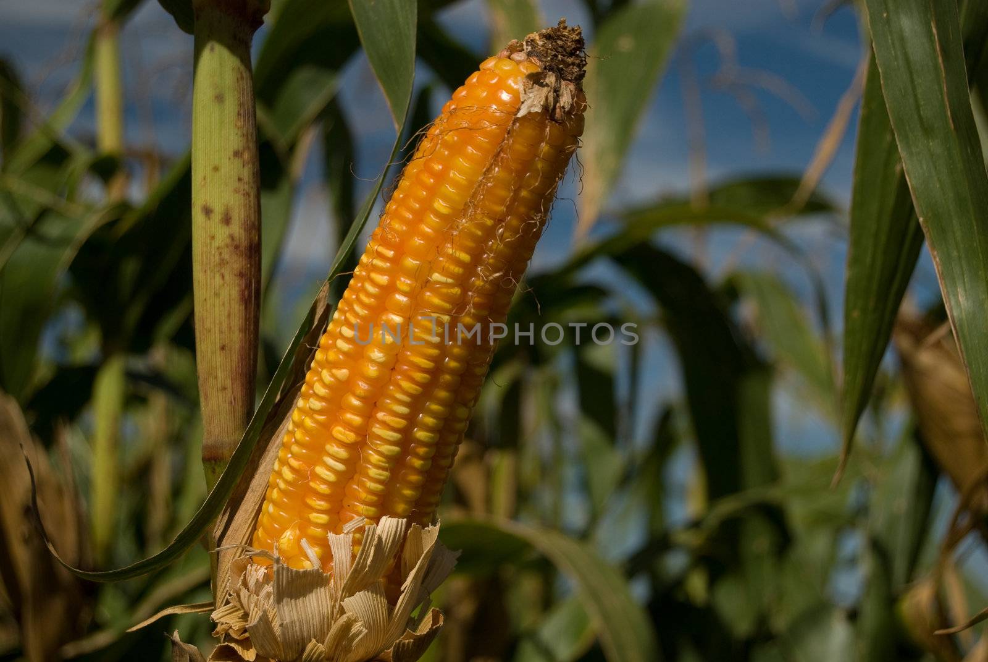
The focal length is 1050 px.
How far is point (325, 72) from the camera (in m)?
0.55
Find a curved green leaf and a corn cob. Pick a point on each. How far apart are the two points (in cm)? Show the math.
Curved green leaf: at (874, 253), depth ≈ 42.4 cm
Corn cob: at (427, 298), depth ≈ 34.7 cm
Gap in the image plane ≈ 17.6 cm
Depth gap = 42.4 - 34.7 = 7.7 cm
Distance = √(gap in the image plane² + depth gap²) = √(17.6² + 7.7²) = 19.2 cm
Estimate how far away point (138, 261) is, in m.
0.58
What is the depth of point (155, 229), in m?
0.54
